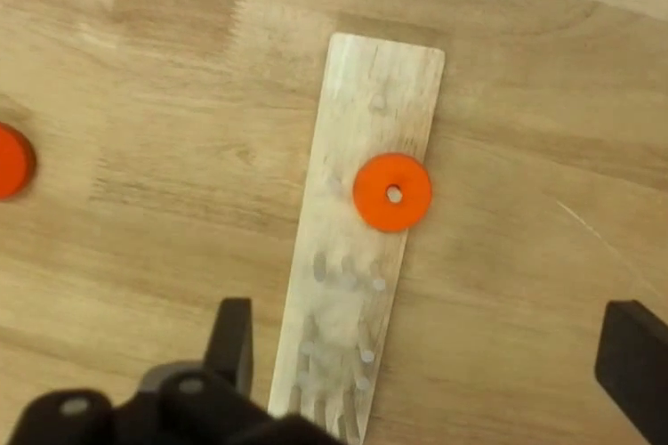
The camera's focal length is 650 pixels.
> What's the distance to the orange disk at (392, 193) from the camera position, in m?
Around 0.309 metres.
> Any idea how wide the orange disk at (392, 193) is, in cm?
Somewhere near 3.7 centimetres.
